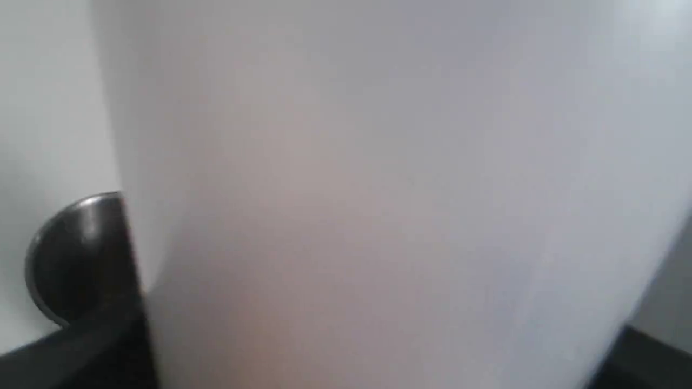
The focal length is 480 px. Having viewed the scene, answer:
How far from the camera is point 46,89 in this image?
476 mm

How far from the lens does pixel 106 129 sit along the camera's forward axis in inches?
18.59

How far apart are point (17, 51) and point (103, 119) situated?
0.395 ft

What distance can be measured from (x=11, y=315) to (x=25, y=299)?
1.4cm

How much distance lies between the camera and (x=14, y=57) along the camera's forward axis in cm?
48.6

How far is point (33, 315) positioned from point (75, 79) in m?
0.255

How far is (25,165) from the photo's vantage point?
418 millimetres

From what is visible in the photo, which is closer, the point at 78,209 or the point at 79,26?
the point at 78,209

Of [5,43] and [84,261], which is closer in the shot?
[84,261]

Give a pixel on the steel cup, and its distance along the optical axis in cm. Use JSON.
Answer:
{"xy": [76, 254], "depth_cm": 27.6}

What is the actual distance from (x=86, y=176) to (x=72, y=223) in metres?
0.174

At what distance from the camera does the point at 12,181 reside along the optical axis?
15.94 inches

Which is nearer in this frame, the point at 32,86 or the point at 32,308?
the point at 32,308

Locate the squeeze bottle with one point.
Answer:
(378,189)

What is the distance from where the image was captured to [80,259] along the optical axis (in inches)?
10.90

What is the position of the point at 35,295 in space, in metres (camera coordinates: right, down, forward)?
(-0.159, 0.057, 0.248)

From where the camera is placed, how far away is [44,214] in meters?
0.397

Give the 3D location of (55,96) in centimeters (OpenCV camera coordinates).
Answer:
(-28.4, -8.4, 47.4)

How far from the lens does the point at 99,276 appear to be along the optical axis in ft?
0.916
